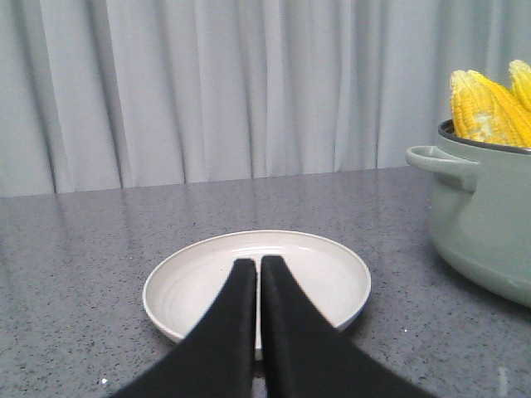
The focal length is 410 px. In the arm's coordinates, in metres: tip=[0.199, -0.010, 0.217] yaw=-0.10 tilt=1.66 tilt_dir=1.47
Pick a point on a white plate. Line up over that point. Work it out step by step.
White plate: at (181, 288)
Where the gripper would land: below the image
Error right in the image ≈ -0.077 m
Error up in the image ≈ 0.235 m
Image right, in the arm's axes = (cos(yaw), sin(yaw)) = (cos(-0.10), sin(-0.10)) = (0.995, -0.100)
Image up, in the arm's axes = (-sin(yaw), cos(yaw)) = (0.100, 0.995)
Move = error right × image right + error up × image up = -0.077 × (0.995, -0.100) + 0.235 × (0.100, 0.995) = (-0.053, 0.242) m
New position = tip + move = (0.199, -0.010) + (-0.053, 0.242) = (0.146, 0.232) m
Length of the move = √((-0.053)² + 0.242²) = 0.248 m
Lined up before moving (within 0.02 m)? 0.248 ≥ 0.02, so no
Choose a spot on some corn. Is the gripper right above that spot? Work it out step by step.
Corn: at (487, 114)
Where the gripper would land: below the image
Error right in the image ≈ 0.215 m
Error up in the image ≈ 0.265 m
Image right, in the arm's axes = (cos(yaw), sin(yaw)) = (cos(-0.10), sin(-0.10)) = (0.995, -0.100)
Image up, in the arm's axes = (-sin(yaw), cos(yaw)) = (0.100, 0.995)
Move = error right × image right + error up × image up = 0.215 × (0.995, -0.100) + 0.265 × (0.100, 0.995) = (0.240, 0.242) m
New position = tip + move = (0.199, -0.010) + (0.240, 0.242) = (0.439, 0.232) m
Length of the move = √(0.240² + 0.242²) = 0.341 m
Lined up (within 0.02 m)? 0.341 ≥ 0.02, so no
